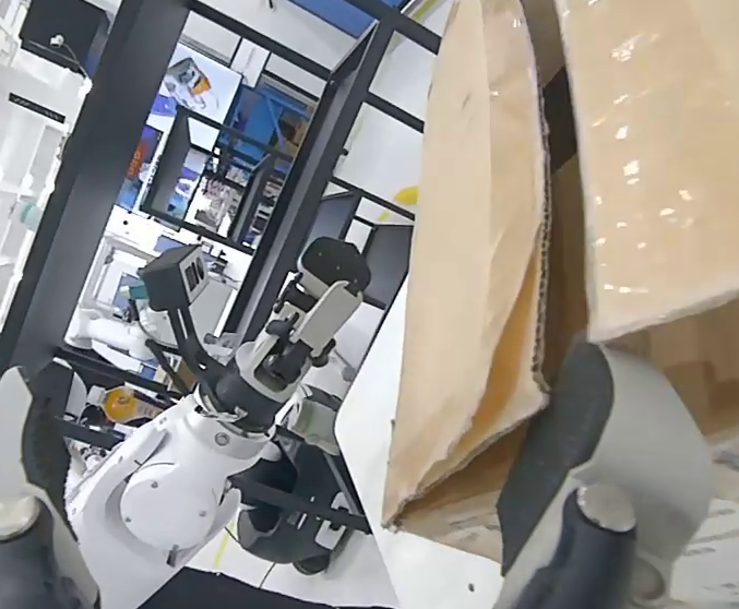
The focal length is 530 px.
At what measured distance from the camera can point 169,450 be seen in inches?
15.08

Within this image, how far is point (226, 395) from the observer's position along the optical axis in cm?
37.6

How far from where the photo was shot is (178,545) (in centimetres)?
39.1

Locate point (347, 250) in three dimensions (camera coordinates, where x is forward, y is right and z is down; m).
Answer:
(0.435, -0.023, -0.036)

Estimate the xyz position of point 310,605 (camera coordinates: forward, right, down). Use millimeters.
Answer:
(942, -115, 566)

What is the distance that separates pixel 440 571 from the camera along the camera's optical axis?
0.403 m

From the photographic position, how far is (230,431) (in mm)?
375

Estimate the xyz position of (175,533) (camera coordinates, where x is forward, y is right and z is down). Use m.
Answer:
(0.386, -0.152, 0.182)

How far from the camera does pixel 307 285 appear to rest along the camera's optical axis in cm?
41.6

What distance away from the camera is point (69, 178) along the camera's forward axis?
2.256 feet

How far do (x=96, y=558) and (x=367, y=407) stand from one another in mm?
328

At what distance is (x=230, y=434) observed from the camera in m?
0.375

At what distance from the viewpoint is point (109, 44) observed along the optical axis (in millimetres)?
696
